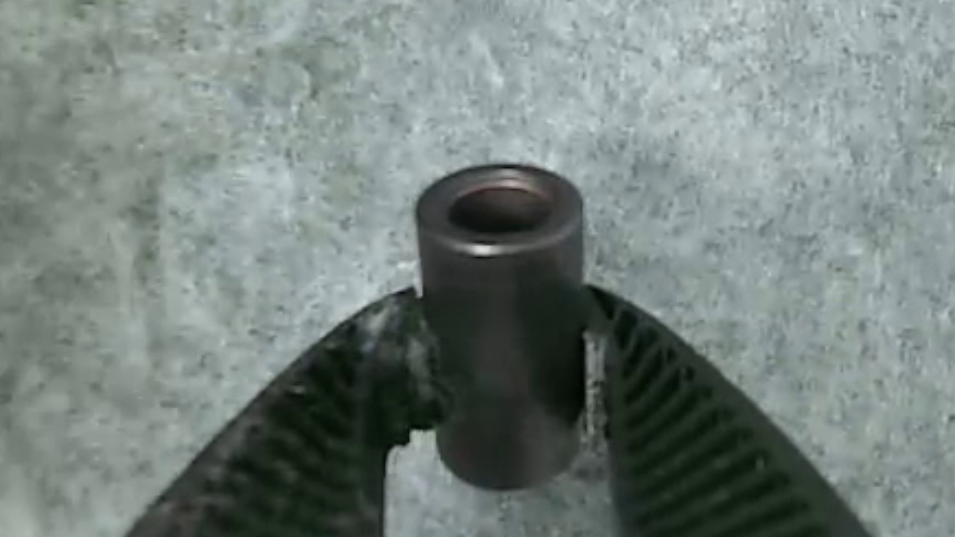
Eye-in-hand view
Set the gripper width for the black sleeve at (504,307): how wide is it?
0.019m.
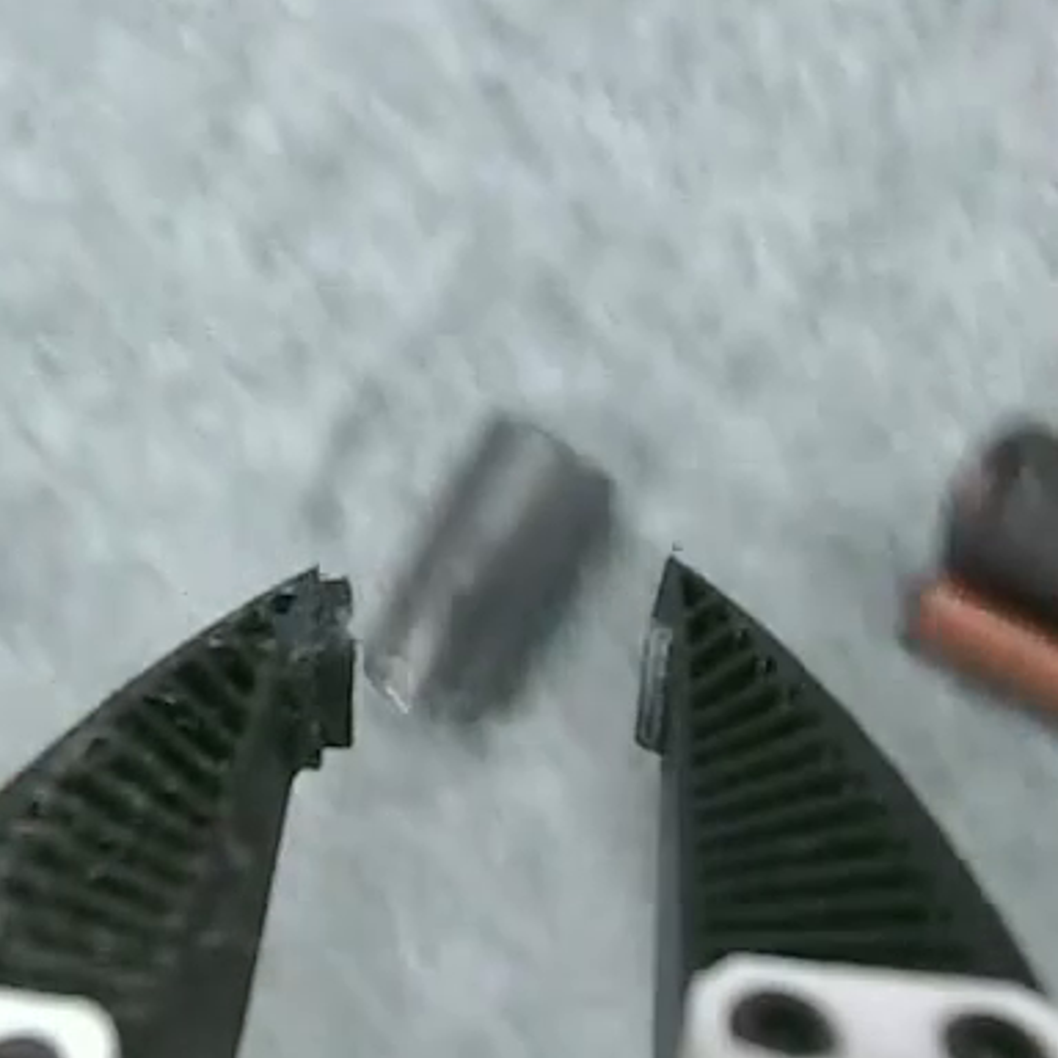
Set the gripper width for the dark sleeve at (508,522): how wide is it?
0.021m.
